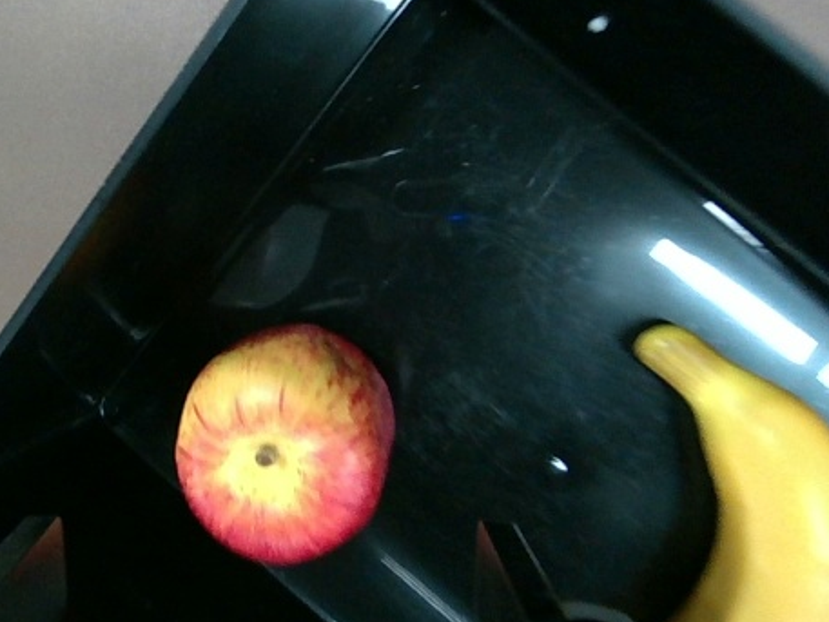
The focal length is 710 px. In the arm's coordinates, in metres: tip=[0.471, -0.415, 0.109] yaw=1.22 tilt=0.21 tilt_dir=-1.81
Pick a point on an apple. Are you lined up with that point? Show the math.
Apple: pixel (287, 441)
Going straight down, the gripper lands at: (307, 490)
Gap right in the image: about -0.005 m
Gap up in the image: about 0.014 m
Image right, in the arm's axes = (cos(yaw), sin(yaw)) = (cos(1.22), sin(1.22)) = (0.344, 0.939)
Image up, in the arm's axes = (-sin(yaw), cos(yaw)) = (-0.939, 0.344)
Move = gap right * image right + gap up * image up = -0.005 * (0.344, 0.939) + 0.014 * (-0.939, 0.344) = (-0.015, 0.000) m
Goal = tip + move = (0.471, -0.415) + (-0.015, 0.000) = (0.456, -0.415) m
Distance to move = sqrt((-0.015)^2 + 0.000^2) = 0.015 m
Lined up (within 0.02 m)? 0.015 < 0.02, so yes
